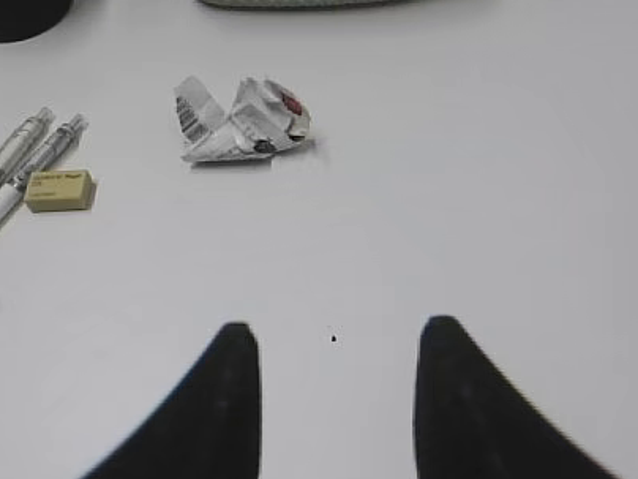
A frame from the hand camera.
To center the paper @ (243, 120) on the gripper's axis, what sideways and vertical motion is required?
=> left: 5.0 cm, down: 6.0 cm
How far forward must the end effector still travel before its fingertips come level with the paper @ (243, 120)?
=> 33.6 cm
